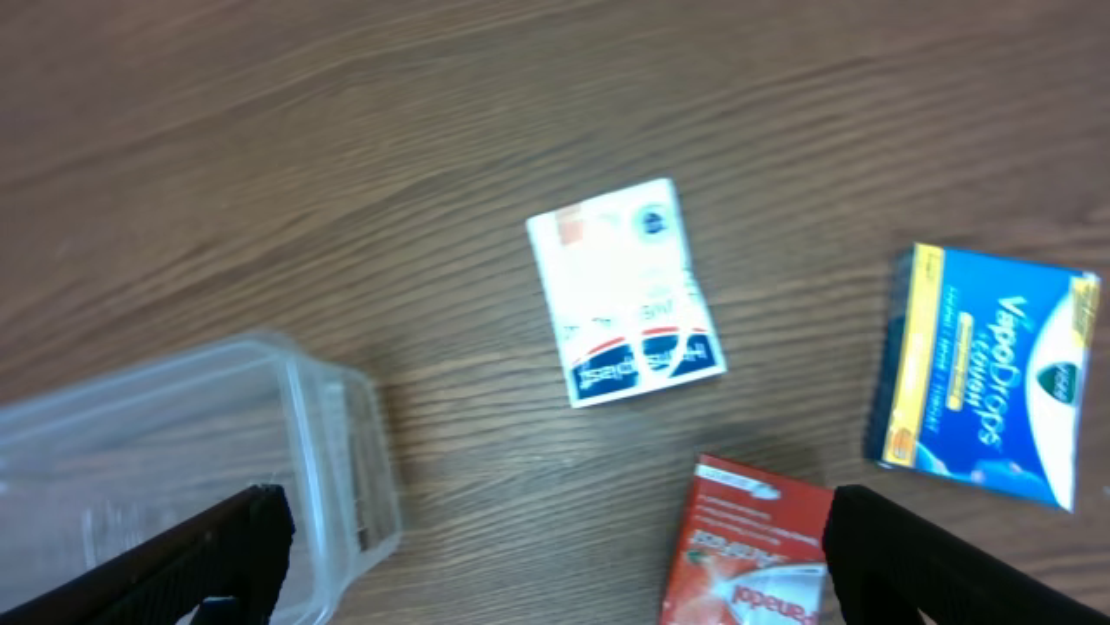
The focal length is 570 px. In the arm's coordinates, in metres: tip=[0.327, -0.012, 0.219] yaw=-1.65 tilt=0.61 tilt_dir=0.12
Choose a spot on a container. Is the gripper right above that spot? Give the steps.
Container: pixel (129, 450)
Going straight down, the gripper lands at: (605, 438)
Error right in the picture ≈ -0.311 m
Error up in the picture ≈ -0.015 m
Picture right, in the arm's axes = (cos(yaw), sin(yaw)) = (cos(-1.65), sin(-1.65)) = (-0.079, -0.997)
Picture up, in the arm's axes = (-sin(yaw), cos(yaw)) = (0.997, -0.079)
Move = error right × picture right + error up × picture up = -0.311 × (-0.079, -0.997) + (-0.015) × (0.997, -0.079) = (0.010, 0.311) m
Target = tip + move = (0.327, -0.012) + (0.010, 0.311) = (0.337, 0.299) m
Distance to move = √(0.010² + 0.311²) = 0.311 m
Lined up (within 0.02 m)? 0.311 ≥ 0.02, so no
